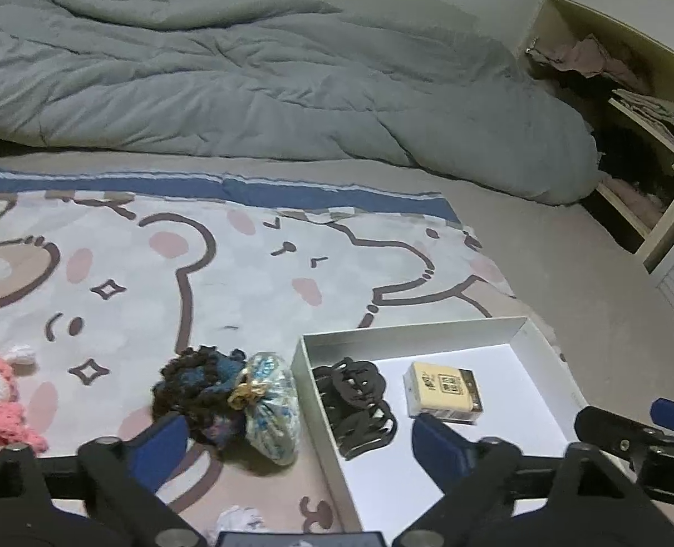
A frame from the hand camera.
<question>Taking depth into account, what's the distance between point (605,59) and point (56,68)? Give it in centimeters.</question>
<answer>Just about 157.0 cm.</answer>
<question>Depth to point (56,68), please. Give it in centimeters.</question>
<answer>Estimated at 50.7 cm.</answer>
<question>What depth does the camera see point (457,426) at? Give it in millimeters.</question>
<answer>Roughly 393 mm.</answer>
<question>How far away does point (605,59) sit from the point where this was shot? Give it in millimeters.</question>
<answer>Roughly 1086 mm.</answer>
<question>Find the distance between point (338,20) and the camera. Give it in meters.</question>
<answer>Its depth is about 0.935 m.</answer>
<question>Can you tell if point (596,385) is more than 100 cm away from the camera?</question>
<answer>nope</answer>
